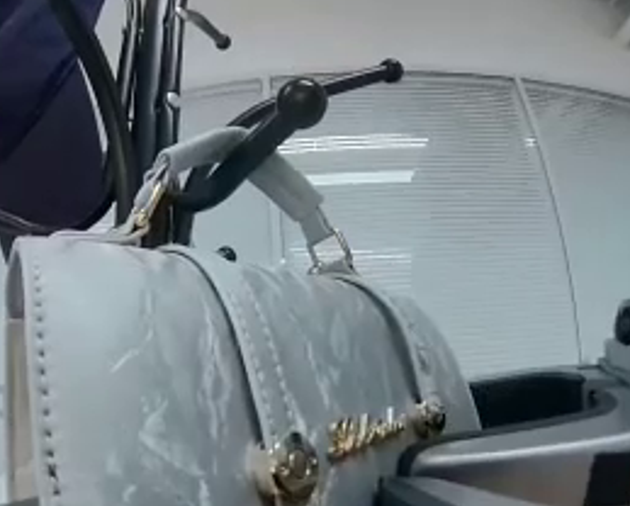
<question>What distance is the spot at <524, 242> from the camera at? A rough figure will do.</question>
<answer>About 4 ft</answer>
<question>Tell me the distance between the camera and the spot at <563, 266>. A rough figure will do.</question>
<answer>About 4 ft</answer>
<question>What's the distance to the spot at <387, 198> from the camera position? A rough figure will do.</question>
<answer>About 4 ft</answer>
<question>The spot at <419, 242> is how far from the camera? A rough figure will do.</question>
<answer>About 4 ft</answer>
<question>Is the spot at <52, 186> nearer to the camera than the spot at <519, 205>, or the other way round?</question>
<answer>The spot at <52, 186></answer>
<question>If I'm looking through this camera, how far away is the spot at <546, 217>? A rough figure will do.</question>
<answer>About 5 ft</answer>
